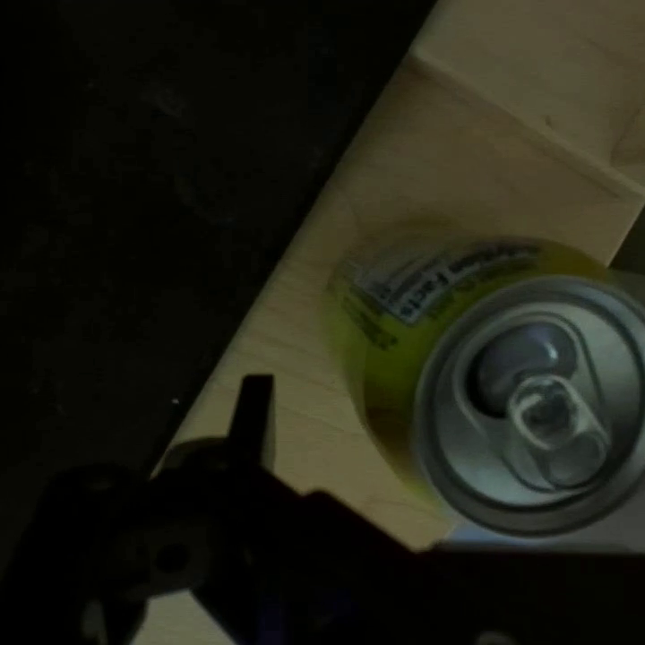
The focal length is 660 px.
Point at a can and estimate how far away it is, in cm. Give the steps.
Pixel: (505, 359)
Edges: (373, 436), (638, 304)
Apparent size = √((638 − 373)² + (436 − 304)²) = 296 px
Physical size ≈ 5.8 cm
Depth = focal length × physical size / apparent size = 660 × 5.8 / 296 = 12.9 cm
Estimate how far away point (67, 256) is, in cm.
22.0
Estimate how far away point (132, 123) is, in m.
0.214
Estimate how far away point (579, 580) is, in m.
0.090
